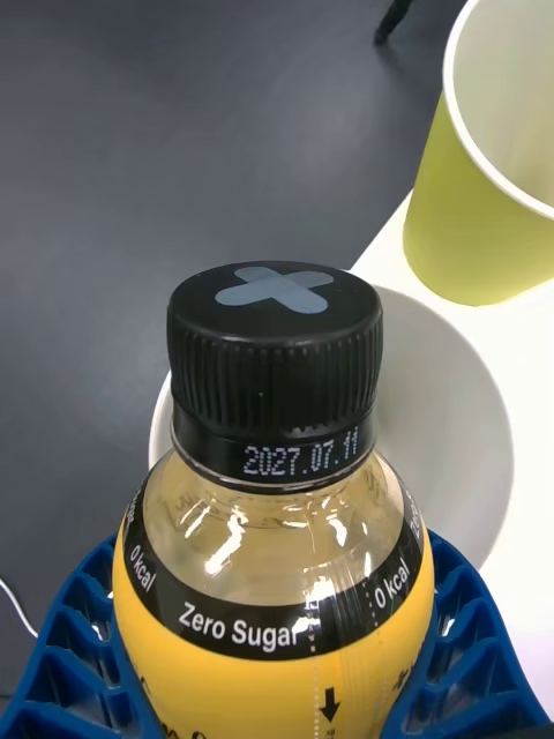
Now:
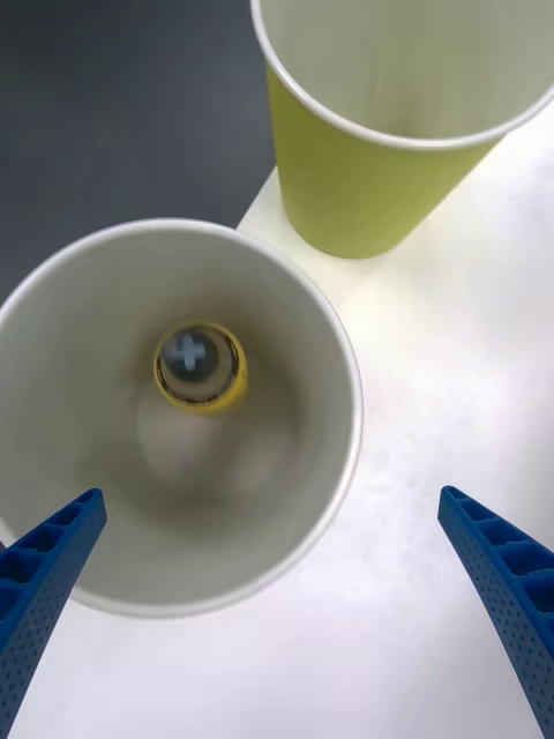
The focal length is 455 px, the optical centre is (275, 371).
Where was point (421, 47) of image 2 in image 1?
out of view
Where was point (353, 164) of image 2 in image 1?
[518, 233]
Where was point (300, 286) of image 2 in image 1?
[471, 355]
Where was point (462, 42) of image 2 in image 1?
out of view
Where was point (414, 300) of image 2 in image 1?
[527, 354]
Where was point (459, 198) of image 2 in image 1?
out of view
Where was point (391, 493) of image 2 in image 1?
hidden
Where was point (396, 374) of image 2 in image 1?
hidden
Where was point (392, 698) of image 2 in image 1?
out of view
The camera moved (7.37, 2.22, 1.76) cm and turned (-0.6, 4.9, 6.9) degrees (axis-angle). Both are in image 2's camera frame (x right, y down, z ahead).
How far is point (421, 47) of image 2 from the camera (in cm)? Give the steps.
Match in image 1: out of view, so can't triangulate
Depth by eye ≈ 39.8 cm
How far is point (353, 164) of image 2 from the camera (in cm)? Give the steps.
Match in image 1: (518, 233)
Lens distortion: small
Without the rotation = (518, 233) rotated by (0.6, -4.9, -6.9) degrees = (453, 208)
Parallax in x = 453 - 353 = 100 px
Pixels from centre = 453 - 275 = 178 px
Depth = (focal length · move right - pixels from centre · move ahead) / parallax = (455 · 7.37 - 178 · 1.76) / 100 = (3353.35 - 313.28) / 100 = 3040.07 / 100 = 30.4 cm
